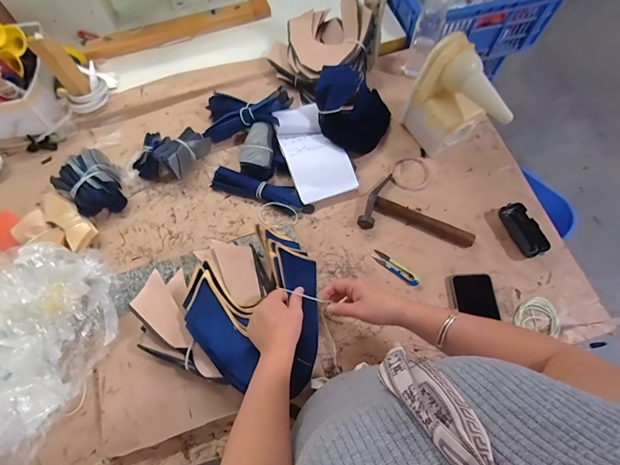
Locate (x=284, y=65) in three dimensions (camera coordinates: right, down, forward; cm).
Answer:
(-6.1, -39.7, 80.5)

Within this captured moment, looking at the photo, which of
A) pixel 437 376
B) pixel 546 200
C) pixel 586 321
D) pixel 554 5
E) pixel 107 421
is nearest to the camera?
pixel 437 376

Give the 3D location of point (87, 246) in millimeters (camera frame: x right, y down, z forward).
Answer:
(-438, 27, 658)

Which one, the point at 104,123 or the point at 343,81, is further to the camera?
the point at 104,123

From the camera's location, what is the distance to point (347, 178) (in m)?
0.72

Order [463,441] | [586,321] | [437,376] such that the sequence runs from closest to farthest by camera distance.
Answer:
[463,441] → [437,376] → [586,321]

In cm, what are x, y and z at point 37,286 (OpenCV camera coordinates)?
(-46.2, 9.2, 56.6)

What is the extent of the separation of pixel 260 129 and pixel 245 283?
339 mm

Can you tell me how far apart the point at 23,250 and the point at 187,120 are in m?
0.42

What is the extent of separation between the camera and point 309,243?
68.0 centimetres

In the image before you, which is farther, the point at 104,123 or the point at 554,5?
the point at 554,5

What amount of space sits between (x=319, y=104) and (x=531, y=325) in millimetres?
586

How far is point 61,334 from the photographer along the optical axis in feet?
1.86

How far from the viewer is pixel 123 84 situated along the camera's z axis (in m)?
0.84

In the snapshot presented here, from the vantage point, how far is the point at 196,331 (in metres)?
0.53

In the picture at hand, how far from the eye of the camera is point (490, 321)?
0.44 metres

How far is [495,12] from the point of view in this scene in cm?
86.7

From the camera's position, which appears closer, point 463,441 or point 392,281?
point 463,441

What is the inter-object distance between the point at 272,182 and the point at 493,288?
48.9 centimetres

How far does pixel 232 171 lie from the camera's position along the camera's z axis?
0.73 meters

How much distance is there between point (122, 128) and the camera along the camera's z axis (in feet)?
2.61

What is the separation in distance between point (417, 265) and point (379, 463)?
1.550 feet

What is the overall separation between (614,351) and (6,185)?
83.20 inches
